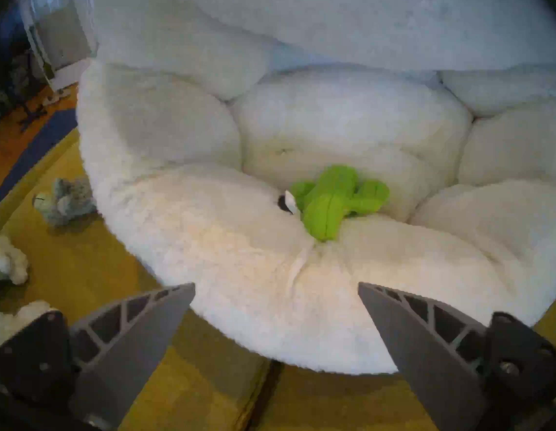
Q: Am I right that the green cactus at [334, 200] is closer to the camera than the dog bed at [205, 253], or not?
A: nope
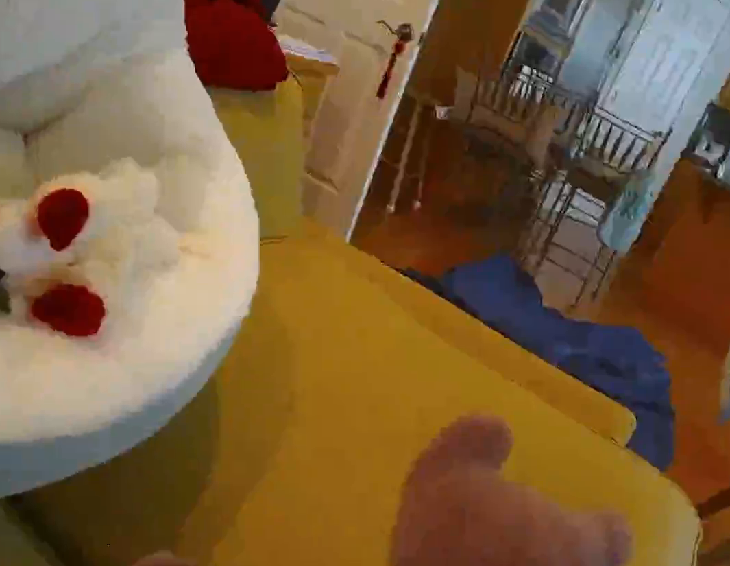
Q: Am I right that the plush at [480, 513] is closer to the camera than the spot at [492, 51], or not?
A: yep
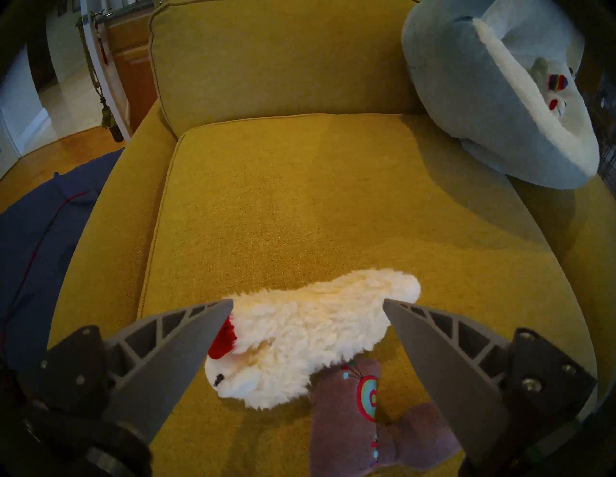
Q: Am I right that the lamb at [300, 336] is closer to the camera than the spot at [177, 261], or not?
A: yep
